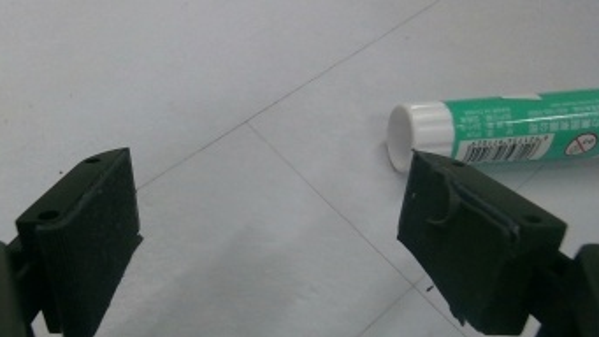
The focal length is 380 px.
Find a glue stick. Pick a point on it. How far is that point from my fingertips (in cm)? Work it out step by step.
Where the fingertips would meet: at (261, 194), depth ~ 10.8 cm
Glue stick: at (555, 125), depth ~ 13.0 cm
Ahead = object depth - fingertip depth = 13.0 - 10.8 = 2.2 cm
Right of the fingertips ~ 10.2 cm
Down from the fingertips ~ -2.5 cm
Straight-line distance = sqrt(ahead**2 + right**2 + down**2) = sqrt(2.2**2 + 10.2**2 + (-2.5)**2) = 10.7 cm
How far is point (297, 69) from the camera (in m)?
0.180
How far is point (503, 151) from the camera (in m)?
0.134
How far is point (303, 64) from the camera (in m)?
0.182
